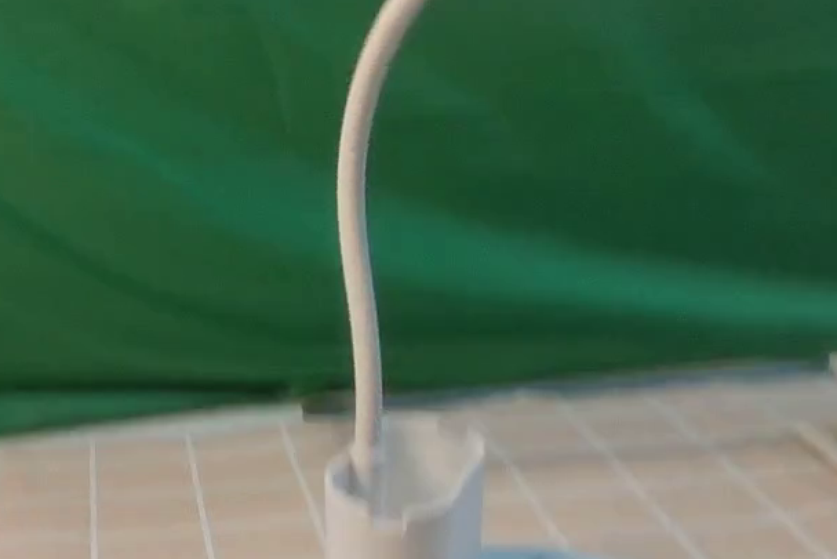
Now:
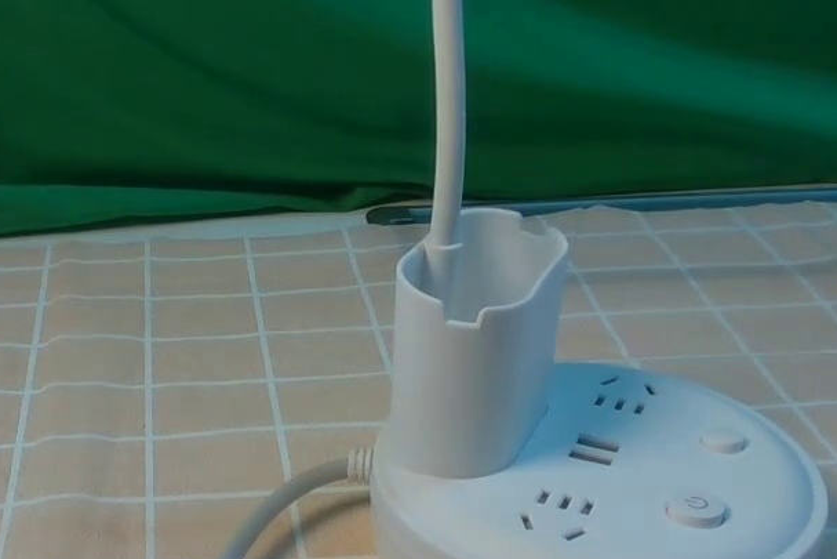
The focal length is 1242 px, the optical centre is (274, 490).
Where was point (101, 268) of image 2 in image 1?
[47, 471]
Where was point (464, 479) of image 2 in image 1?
out of view
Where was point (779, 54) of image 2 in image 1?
[675, 250]
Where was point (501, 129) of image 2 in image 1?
[424, 326]
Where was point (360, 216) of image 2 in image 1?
[297, 406]
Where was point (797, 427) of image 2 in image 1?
out of view
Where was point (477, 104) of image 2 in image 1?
[400, 305]
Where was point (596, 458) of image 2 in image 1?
out of view
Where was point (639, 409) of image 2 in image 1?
out of view
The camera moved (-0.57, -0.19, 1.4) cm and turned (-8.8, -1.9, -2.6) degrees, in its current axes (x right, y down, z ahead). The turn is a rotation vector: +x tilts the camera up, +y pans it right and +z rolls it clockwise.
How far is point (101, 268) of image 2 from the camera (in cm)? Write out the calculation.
Same point in image 1: (47, 471)
Lens distortion: small
Without the rotation = (47, 471) rotated by (8.8, 1.9, 2.6) degrees = (92, 269)
Shift in x = 92 - 101 = -9 px, too small to triangulate
Estimated depth ≈ 58.1 cm
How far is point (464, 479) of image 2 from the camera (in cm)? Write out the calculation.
Same point in image 1: out of view, so can't triangulate
Estimated depth ≈ 37.7 cm
